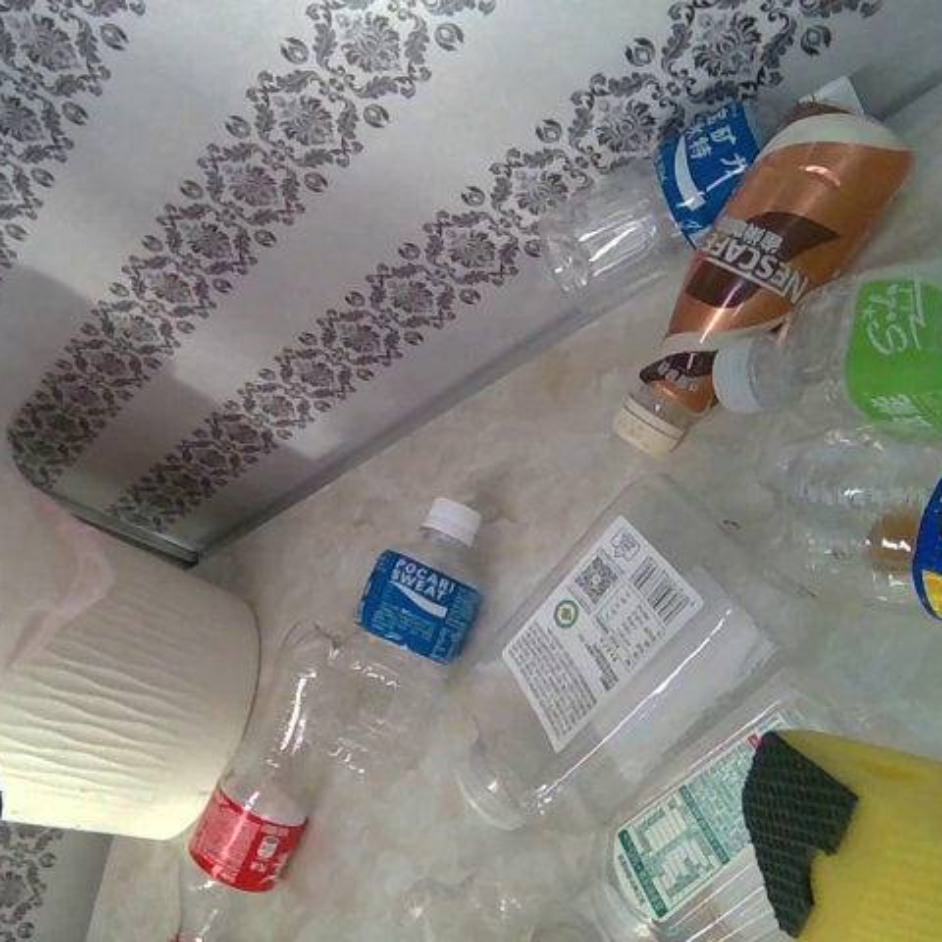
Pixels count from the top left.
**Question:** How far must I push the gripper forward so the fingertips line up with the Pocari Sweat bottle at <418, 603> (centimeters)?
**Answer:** The remaining forward travel before the fingers are even with the Pocari Sweat bottle at <418, 603> is 28.3 cm.

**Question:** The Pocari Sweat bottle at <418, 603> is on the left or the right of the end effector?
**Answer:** From the hand's current position, the Pocari Sweat bottle at <418, 603> is to the right.

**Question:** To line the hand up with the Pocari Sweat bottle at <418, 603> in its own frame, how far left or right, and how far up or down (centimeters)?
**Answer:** Aligning the claw with the Pocari Sweat bottle at <418, 603> in the gripper frame takes 2.8 cm to the right and 17.3 cm down.

